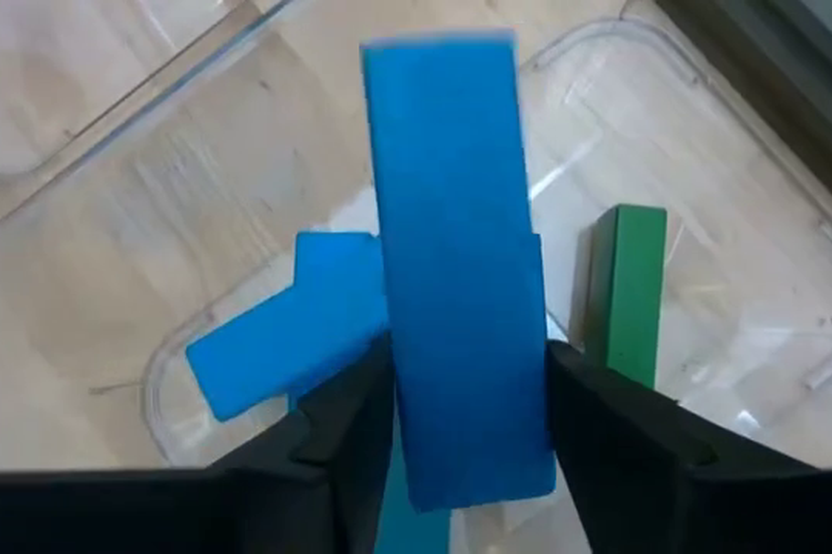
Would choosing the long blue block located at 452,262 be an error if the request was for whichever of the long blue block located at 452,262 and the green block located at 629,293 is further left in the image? no
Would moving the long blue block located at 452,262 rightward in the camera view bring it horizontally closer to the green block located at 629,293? yes
